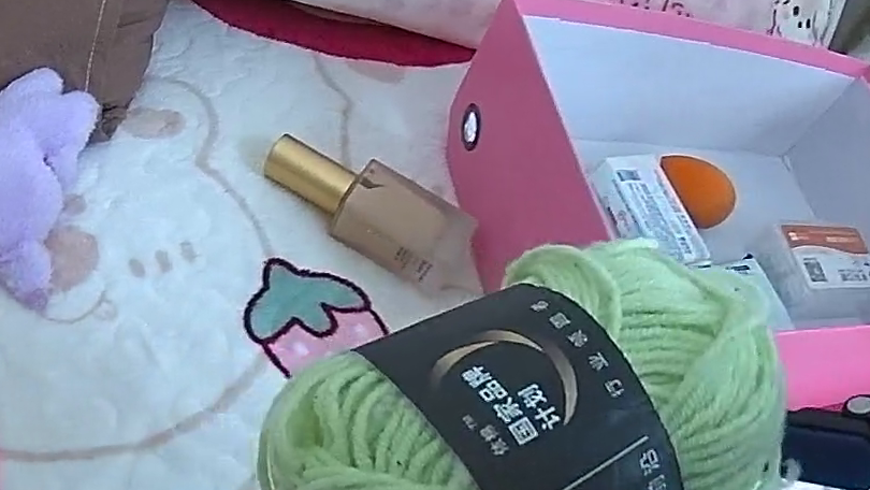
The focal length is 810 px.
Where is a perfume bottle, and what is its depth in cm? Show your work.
Pixel: (370, 212)
Endpoints: (353, 249), (399, 172)
Span in pixels = √((399 − 353)² + (249 − 172)²) = 90 px
Actual span ≈ 4.4 cm
Distance from the camera = focal length × actual span ÷ span in pixels = 810 × 4.4 ÷ 90 = 39.6 cm
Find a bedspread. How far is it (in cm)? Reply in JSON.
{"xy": [126, 378], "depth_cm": 30.9}
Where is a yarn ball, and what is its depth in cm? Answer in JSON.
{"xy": [522, 452], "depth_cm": 13.7}
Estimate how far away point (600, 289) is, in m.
0.164
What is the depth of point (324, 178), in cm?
38.0
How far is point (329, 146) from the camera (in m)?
0.409
